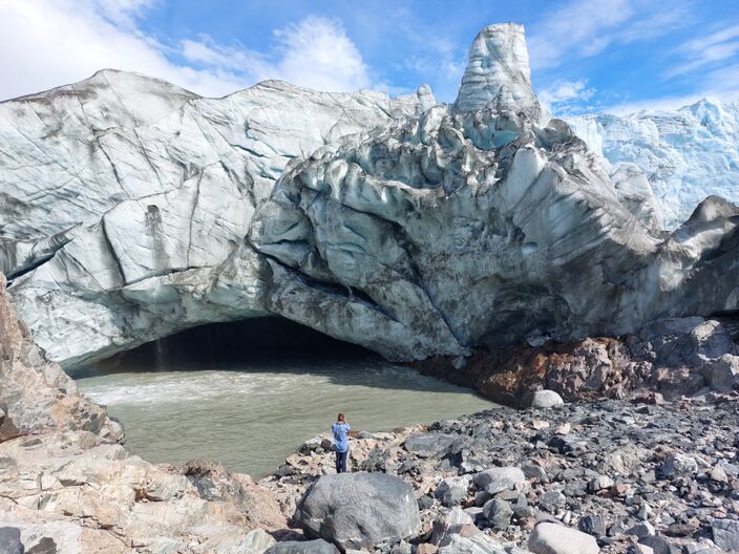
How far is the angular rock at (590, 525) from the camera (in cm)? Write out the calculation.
Edge pixels: (577, 525), (605, 525)
Physical span ≈ 24.1 cm
Span in the image = 605 - 577 = 28 px
Focal length ≈ 520 px
Depth = focal length * physical span / span in the image = 520 * 24.1 / 28 = 447.6 cm
